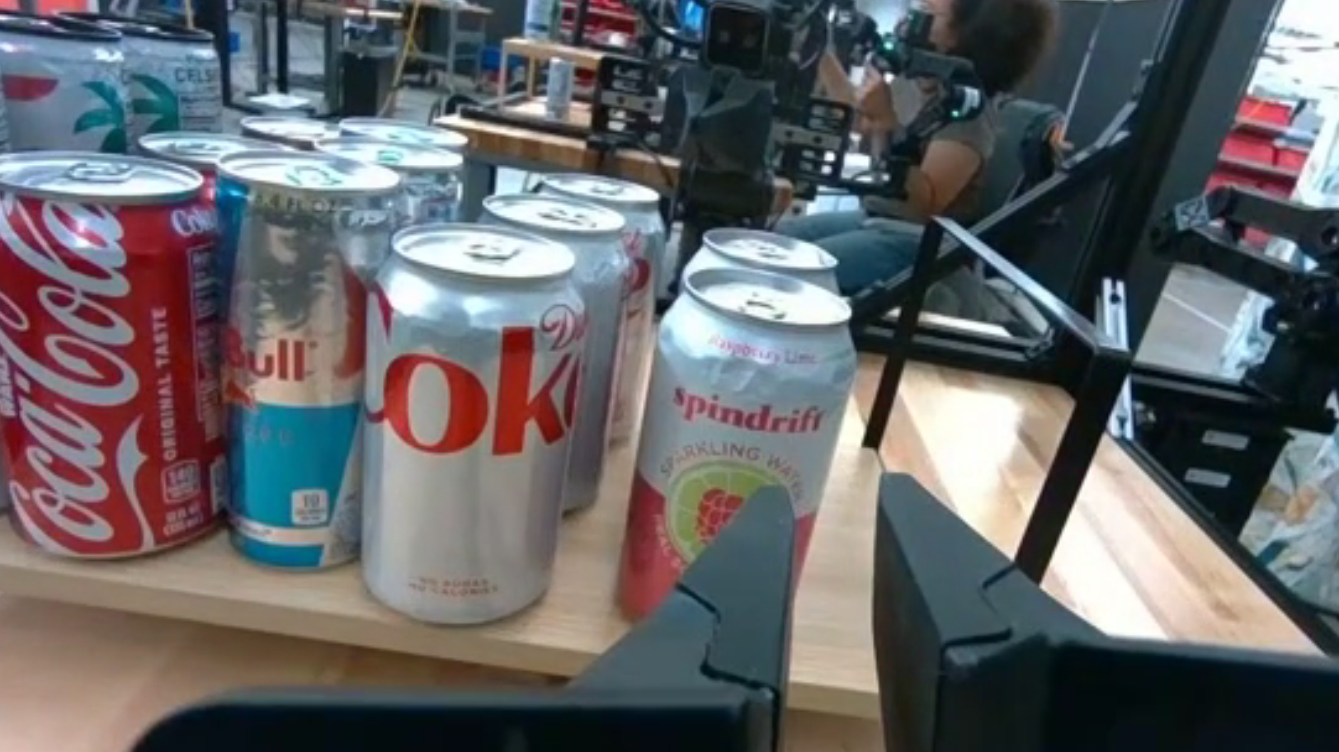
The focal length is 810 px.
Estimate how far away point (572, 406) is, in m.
0.275
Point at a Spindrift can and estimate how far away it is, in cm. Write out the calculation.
Location: (733, 441)
Edges: (642, 433), (830, 466)
Size in pixels = √((830 − 642)² + (466 − 433)²) = 191 px
Actual size ≈ 6.5 cm
Depth = focal length × actual size / size in pixels = 810 × 6.5 / 191 = 27.6 cm
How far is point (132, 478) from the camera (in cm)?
25.3
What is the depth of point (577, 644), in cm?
27.3
